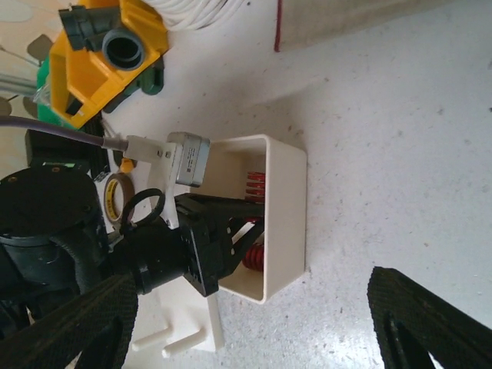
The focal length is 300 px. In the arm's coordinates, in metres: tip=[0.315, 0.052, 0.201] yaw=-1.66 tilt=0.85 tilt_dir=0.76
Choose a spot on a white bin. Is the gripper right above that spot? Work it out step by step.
White bin: pixel (286, 223)
Going straight down, the gripper lands at: (406, 233)
Gap right in the picture ≈ -0.092 m
Gap up in the picture ≈ 0.006 m
Picture right, in the arm's axes = (cos(yaw), sin(yaw)) = (cos(-1.66), sin(-1.66)) = (-0.089, -0.996)
Picture up, in the arm's axes = (-sin(yaw), cos(yaw)) = (0.996, -0.089)
Move = gap right × picture right + gap up × picture up = -0.092 × (-0.089, -0.996) + 0.006 × (0.996, -0.089) = (0.014, 0.091) m
New position = tip + move = (0.315, 0.052) + (0.014, 0.091) = (0.329, 0.143) m
Distance to move = √(0.014² + 0.091²) = 0.092 m
Lined up (within 0.02 m)? 0.092 ≥ 0.02, so no
